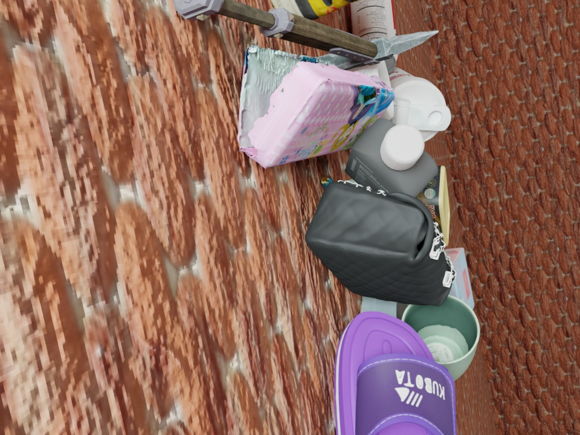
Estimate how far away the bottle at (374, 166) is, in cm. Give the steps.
Endpoints: (359, 137), (421, 192)
Real size ≈ 8.5 cm
Size in the image = sqrt((421 - 359)^2 + (192 - 137)^2) = 83 px
Focal length ≈ 550 px
Depth = focal length * real size / size in the image = 550 * 8.5 / 83 = 56.3 cm
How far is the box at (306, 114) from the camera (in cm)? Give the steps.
Endpoints: (240, 99), (393, 99)
Real size ≈ 13.6 cm
Size in the image = 393 - 240 = 153 px
Depth = focal length * real size / size in the image = 550 * 13.6 / 153 = 48.9 cm
